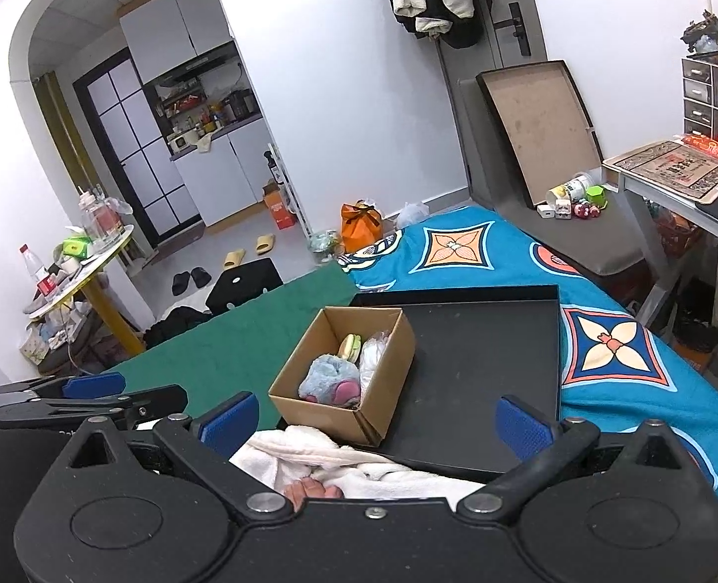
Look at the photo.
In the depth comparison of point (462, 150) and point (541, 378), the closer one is point (541, 378).
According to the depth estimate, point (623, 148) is 83.1 cm from the camera.
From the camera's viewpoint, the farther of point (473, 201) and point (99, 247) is point (473, 201).
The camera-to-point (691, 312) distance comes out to 62.9 cm.
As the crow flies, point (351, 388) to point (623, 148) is 102.3 cm.
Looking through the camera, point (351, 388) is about 53.8 cm away.
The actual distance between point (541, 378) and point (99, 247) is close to 134.0 cm.
